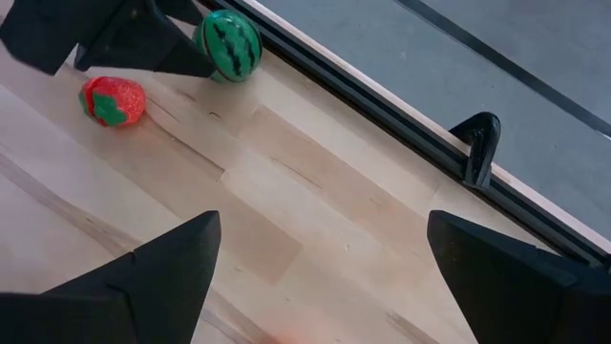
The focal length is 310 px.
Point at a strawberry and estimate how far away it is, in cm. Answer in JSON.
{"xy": [113, 100], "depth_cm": 25.3}
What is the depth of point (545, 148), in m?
1.370
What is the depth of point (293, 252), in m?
0.275
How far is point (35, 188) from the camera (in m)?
0.261
